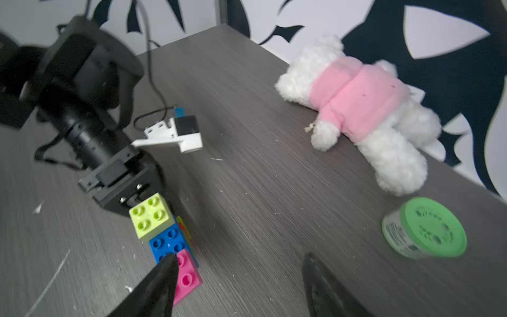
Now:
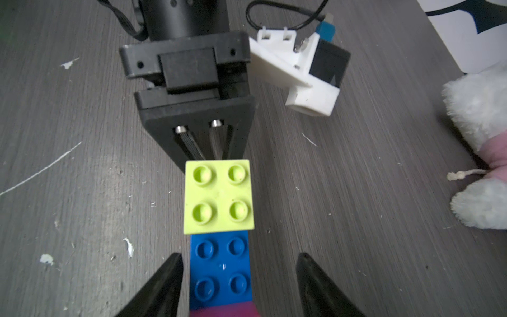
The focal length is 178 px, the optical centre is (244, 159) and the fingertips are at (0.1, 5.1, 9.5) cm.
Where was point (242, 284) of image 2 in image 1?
[181, 247]
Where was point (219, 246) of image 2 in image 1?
[163, 238]
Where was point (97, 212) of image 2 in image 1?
[99, 284]
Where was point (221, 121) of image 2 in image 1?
[141, 183]
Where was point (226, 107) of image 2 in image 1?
[139, 177]
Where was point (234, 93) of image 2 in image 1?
[143, 167]
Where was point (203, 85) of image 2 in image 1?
[122, 175]
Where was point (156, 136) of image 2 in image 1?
[113, 210]
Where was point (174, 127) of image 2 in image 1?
[119, 200]
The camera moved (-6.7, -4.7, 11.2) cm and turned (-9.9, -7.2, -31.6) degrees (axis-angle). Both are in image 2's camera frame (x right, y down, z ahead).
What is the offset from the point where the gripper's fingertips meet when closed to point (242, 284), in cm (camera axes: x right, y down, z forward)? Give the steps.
Same point in image 1: (181, 247)
Lens distortion: small
Corrected for the turn = (181, 247) rotated by (9.9, 7.2, 31.6) degrees = (182, 175)
Parallax in y = 175 − 284 = -109 px
Pixels from centre = 175 − 159 = 16 px
Depth = (focal length × move down − pixels from centre × move ahead) / parallax = (178 × (-4.7) − 16 × 11.2) / (-109) = (-836.6 − 179.2) / (-109) = -1015.8 / (-109) = 9.3 cm
Right of the camera ≈ -0.1 cm
Down from the camera ≈ 6.1 cm
Offset = (right, down, depth) − fingertips = (-0.1, 6.1, 9.3) − (0.1, 5.1, 9.5) = (-0.2, 1.0, -0.2) cm
Between the fingers? yes
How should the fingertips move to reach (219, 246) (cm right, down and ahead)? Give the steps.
Same point in image 1: (163, 238)
Lens distortion: small
Corrected for the turn = (163, 238) rotated by (9.9, 7.2, 31.6) degrees = (172, 159)
Parallax in y = 159 − 246 = -87 px
Pixels from centre = 159 − 159 = 0 px
Depth = (focal length × move down − pixels from centre × move ahead) / parallax = (178 × (-4.7) − 0 × 11.2) / (-87) = (-836.6 − 0) / (-87) = -836.6 / (-87) = 9.6 cm
Right of the camera ≈ -1.4 cm
Down from the camera ≈ 4.4 cm
Offset = (right, down, depth) − fingertips = (-1.4, 4.4, 9.6) − (0.1, 5.1, 9.5) = (-1.5, -0.7, 0.1) cm
Between the fingers? yes
